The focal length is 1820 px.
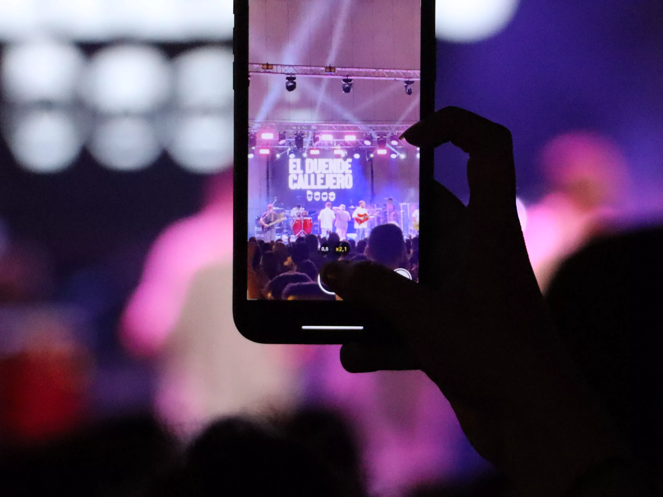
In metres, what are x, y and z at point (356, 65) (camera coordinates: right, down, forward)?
(0.02, -0.18, 1.74)

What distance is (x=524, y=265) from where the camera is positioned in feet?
4.18

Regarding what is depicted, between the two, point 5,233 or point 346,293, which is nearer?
point 346,293

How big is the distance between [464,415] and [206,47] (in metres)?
5.61

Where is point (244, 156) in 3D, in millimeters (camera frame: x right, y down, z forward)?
(-80, -85, 1686)

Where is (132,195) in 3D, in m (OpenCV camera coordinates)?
(-0.79, -0.21, 7.26)

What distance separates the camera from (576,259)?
2517mm

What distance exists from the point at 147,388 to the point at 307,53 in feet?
18.1

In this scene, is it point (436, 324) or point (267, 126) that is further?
point (267, 126)

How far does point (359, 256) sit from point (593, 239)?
885 millimetres

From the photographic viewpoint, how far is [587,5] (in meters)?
7.31

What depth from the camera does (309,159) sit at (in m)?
1.75

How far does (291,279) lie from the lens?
67.5 inches

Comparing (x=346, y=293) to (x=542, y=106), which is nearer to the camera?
(x=346, y=293)

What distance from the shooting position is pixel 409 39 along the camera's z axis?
5.70ft

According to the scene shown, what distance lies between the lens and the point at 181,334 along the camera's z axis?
5.88 meters

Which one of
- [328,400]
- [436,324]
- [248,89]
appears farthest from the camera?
[328,400]

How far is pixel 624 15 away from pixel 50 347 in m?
2.64

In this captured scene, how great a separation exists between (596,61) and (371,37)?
226 inches

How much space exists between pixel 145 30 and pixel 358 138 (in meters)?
5.12

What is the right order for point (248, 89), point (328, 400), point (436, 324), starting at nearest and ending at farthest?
point (436, 324)
point (248, 89)
point (328, 400)

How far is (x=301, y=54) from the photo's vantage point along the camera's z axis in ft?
5.77

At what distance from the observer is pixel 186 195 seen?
286 inches
